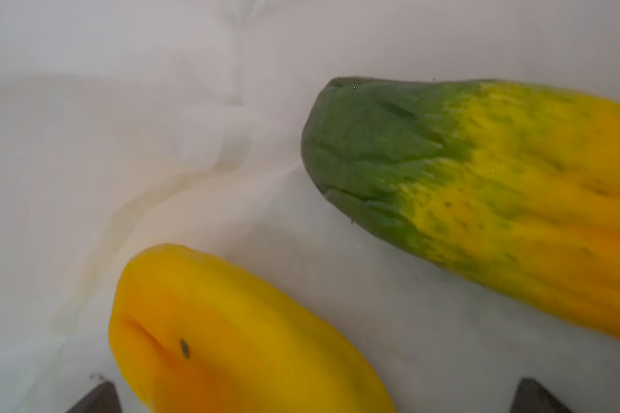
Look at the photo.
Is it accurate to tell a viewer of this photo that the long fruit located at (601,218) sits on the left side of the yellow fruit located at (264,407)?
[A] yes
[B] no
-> B
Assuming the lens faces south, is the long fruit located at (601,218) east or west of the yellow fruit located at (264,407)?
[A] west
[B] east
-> A
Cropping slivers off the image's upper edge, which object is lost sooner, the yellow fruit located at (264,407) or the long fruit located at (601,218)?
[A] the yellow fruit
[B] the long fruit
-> B
